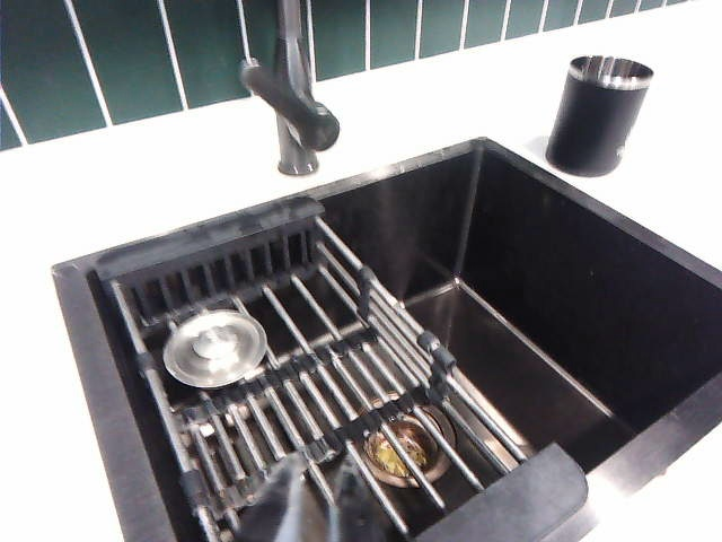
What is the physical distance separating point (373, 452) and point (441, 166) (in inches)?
13.09

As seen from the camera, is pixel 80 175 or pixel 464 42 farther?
pixel 464 42

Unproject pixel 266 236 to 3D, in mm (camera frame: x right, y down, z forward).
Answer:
(-100, -34, 493)

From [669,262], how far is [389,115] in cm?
38.9

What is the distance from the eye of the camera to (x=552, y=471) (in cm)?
30.5

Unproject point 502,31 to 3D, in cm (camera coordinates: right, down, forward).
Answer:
(18.9, -34.5, 73.7)

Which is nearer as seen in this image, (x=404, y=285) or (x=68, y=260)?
(x=68, y=260)

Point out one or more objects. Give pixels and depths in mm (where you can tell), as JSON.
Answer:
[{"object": "mug", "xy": [598, 102], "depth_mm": 523}, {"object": "round metal plug", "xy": [214, 348], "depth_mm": 443}, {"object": "slatted rack", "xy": [295, 372], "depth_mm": 447}, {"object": "drain strainer", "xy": [389, 461]}]

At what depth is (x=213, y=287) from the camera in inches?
19.54

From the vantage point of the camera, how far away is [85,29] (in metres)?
0.461

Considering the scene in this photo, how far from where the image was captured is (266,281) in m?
0.529

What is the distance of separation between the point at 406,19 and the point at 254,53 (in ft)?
0.672

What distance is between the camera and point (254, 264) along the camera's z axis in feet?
1.667

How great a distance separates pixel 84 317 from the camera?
39.6 centimetres

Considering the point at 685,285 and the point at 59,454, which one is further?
the point at 685,285

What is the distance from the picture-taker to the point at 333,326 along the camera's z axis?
1.608 feet

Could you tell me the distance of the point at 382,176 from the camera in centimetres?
56.6

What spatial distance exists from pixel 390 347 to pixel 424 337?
0.071 metres
